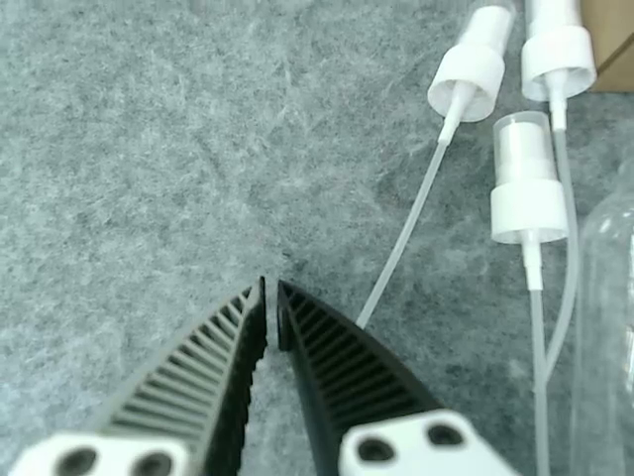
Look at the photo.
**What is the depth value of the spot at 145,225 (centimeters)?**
Estimated at 15.4 cm.

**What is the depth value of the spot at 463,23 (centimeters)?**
Estimated at 16.3 cm.

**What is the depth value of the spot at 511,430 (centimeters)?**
Estimated at 13.5 cm.

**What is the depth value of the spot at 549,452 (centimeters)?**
Estimated at 13.3 cm.

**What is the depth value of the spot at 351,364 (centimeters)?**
Estimated at 9.9 cm.

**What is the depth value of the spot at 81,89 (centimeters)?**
Estimated at 16.7 cm.

